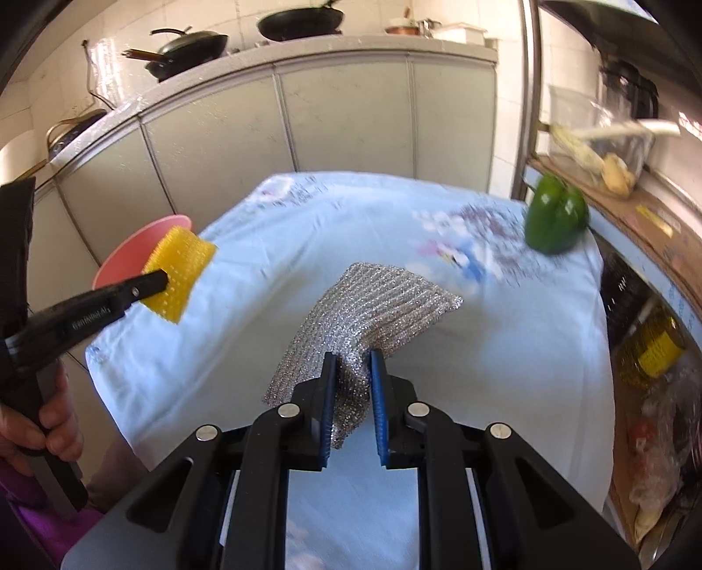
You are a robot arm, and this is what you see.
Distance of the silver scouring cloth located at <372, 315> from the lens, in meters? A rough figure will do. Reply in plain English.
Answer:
The estimated depth of the silver scouring cloth located at <372, 315> from the camera is 0.14 m.
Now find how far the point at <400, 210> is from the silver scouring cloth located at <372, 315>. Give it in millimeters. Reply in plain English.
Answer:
Measured point to point, the silver scouring cloth located at <372, 315> and the point at <400, 210> are 230 mm apart.
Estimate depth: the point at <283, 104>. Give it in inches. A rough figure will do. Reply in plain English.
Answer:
Seen from the camera, the point at <283, 104> lies at a depth of 23 in.
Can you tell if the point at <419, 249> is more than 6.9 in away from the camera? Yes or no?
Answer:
yes
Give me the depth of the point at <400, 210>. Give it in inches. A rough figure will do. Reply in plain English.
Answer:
From the viewpoint of this photo, the point at <400, 210> is 13 in away.
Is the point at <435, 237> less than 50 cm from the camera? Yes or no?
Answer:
yes
